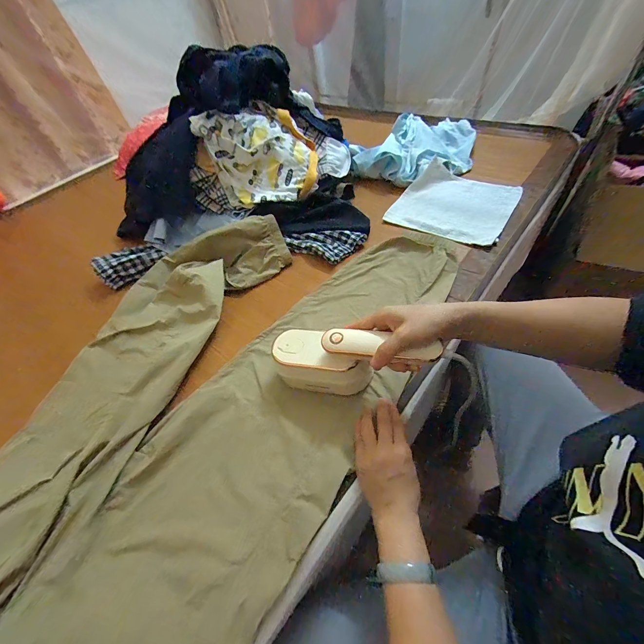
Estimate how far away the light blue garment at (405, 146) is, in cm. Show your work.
Edges: (349, 146), (473, 162)
Real size across the line of sight: about 34.0 cm
Apparent size = sqrt((473 - 349)^2 + (162 - 146)^2) = 125 px
Focal length: about 290 px
Depth = focal length * real size / apparent size = 290 * 34.0 / 125 = 78.9 cm
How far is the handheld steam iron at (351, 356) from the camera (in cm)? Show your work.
Edges: (271, 353), (442, 353)
Real size across the line of sight: about 23.2 cm
Apparent size = 442 - 271 = 171 px
Depth = focal length * real size / apparent size = 290 * 23.2 / 171 = 39.3 cm
